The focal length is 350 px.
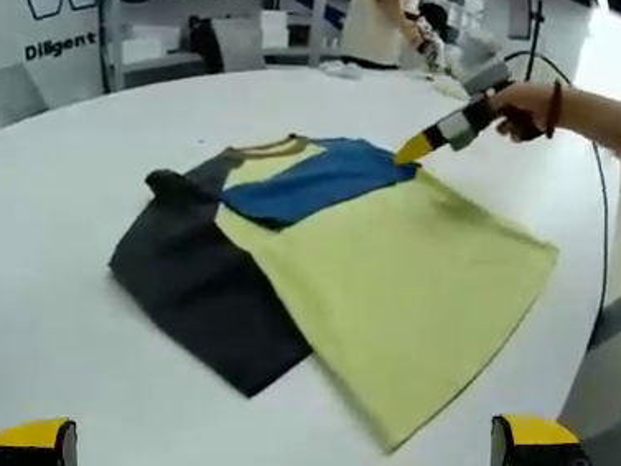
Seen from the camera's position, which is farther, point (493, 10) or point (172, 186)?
point (493, 10)

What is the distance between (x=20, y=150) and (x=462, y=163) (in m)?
0.877

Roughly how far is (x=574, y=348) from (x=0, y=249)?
2.072ft

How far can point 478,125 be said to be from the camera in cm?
35.5

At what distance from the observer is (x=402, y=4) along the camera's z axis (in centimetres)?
133.2

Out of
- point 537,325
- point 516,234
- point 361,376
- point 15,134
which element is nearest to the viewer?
point 361,376

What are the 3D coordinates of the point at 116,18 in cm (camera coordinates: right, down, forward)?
(-106.2, -126.0, 148.9)

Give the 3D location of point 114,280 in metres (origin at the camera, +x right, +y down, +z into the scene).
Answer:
(-0.174, 0.039, 0.275)

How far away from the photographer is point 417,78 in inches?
60.59

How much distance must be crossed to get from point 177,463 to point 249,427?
0.168 ft

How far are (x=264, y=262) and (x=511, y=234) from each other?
326 millimetres

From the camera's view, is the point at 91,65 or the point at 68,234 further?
the point at 91,65

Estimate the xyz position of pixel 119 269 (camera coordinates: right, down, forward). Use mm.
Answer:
(-165, 29, 270)

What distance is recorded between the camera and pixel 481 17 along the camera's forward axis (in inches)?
154.12

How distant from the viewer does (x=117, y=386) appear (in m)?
0.195

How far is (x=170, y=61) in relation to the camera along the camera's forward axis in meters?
1.855

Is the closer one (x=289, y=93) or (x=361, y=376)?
(x=361, y=376)

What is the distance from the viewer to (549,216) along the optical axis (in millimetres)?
490

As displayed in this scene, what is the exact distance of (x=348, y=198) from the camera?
1.399 feet

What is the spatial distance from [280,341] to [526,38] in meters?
2.246

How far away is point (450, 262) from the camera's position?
13.66 inches

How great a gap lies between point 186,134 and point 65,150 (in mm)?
237

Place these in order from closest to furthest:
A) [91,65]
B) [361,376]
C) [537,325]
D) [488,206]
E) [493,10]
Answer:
[361,376] → [537,325] → [488,206] → [91,65] → [493,10]
